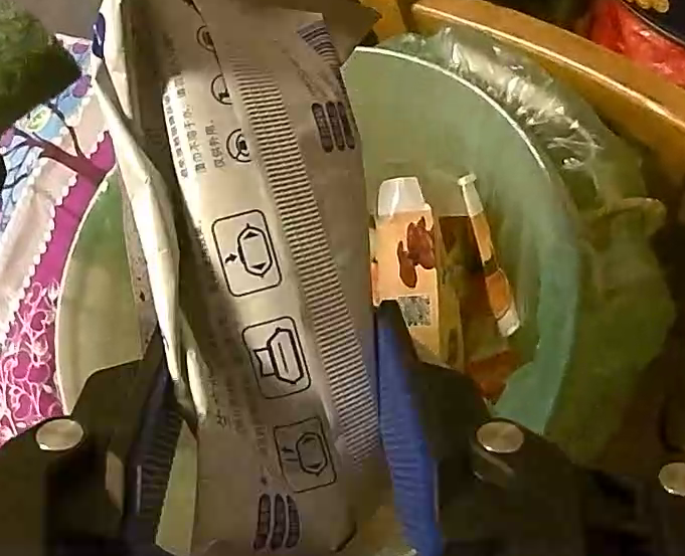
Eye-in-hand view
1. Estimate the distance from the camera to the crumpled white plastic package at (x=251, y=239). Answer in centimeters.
approximately 10.7 cm
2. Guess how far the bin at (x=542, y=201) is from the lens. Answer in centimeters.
approximately 23.6 cm
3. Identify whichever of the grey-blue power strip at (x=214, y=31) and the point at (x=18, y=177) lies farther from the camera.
not visible
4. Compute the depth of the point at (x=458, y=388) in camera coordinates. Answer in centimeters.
approximately 9.5 cm
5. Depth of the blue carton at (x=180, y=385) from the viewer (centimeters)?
not found
